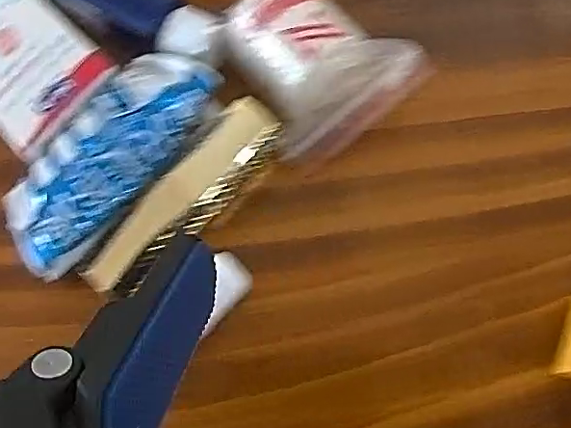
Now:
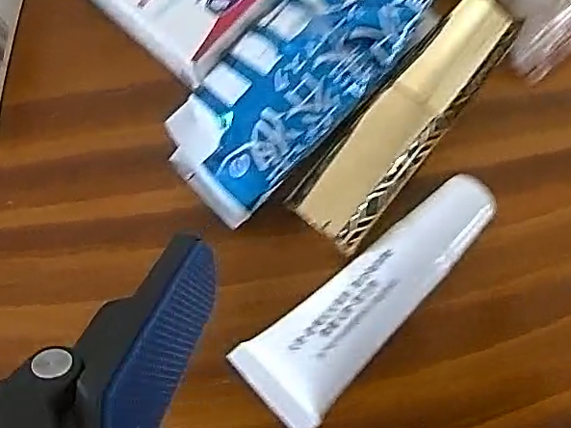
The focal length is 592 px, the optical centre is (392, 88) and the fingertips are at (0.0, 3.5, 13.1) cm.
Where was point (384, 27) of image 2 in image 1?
[156, 131]
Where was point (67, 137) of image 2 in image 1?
out of view
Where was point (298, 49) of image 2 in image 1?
[91, 146]
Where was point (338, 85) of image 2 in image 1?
[115, 177]
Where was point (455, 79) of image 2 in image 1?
[214, 174]
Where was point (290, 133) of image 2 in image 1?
[79, 212]
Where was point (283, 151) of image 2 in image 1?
[74, 226]
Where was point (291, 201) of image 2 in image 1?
[79, 266]
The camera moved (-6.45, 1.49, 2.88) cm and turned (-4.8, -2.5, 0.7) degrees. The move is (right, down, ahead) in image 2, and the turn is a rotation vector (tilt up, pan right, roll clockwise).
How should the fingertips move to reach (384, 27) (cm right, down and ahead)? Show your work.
In image 1: (156, 131)
Lens distortion: too large to triangulate
Estimated depth ~ 15.2 cm
Right of the camera = (x - centre x) * depth / focal length = (384 - 392) * 15.2 / 592 = -0.2 cm
Down from the camera = (y - centre y) * depth / focal length = (27 - 88) * 15.2 / 592 = -1.6 cm
Offset = (right, down, depth) - fingertips = (-0.2, -1.6, 15.2) - (0.0, 3.5, 13.1) = (-0.2, -5.1, 2.1) cm
Between the fingers? no
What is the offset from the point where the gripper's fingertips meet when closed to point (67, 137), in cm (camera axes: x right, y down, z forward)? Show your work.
In image 1: out of view, so can't triangulate
Estimated depth ~ 16.2 cm
Right of the camera ~ -10.0 cm
Down from the camera ~ 1.5 cm
Offset = (right, down, depth) - fingertips = (-10.0, 1.5, 16.2) - (0.0, 3.5, 13.1) = (-10.0, -2.0, 3.1) cm
Between the fingers? no
